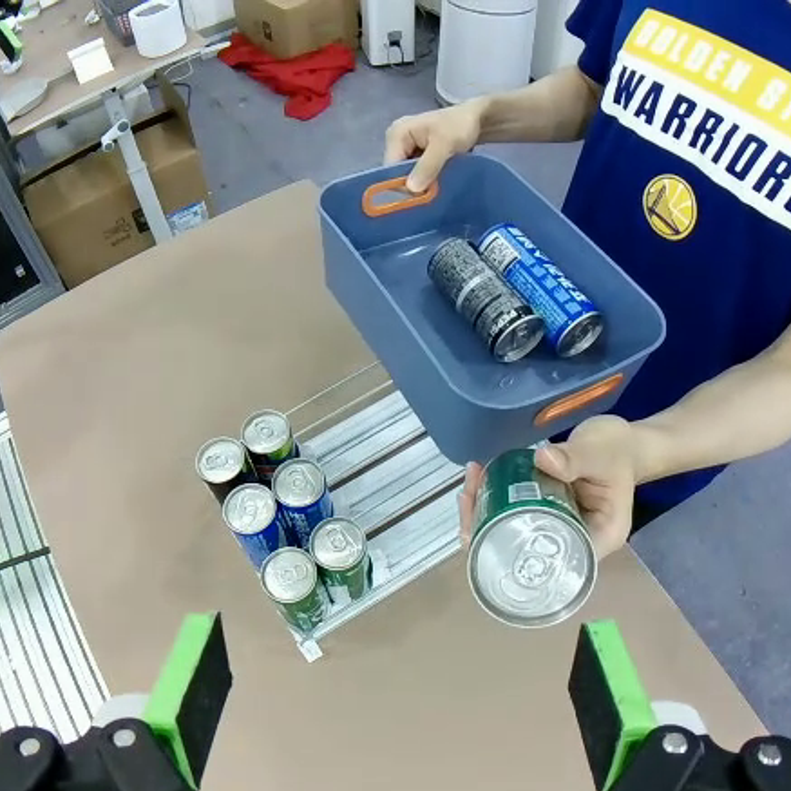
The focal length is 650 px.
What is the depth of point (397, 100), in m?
2.503
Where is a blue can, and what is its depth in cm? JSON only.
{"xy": [536, 290], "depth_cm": 53.1}
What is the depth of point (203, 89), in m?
2.646
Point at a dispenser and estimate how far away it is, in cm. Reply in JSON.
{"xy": [400, 475], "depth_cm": 76.7}
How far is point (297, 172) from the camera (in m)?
2.288
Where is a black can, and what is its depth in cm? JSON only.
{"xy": [476, 297], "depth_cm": 52.8}
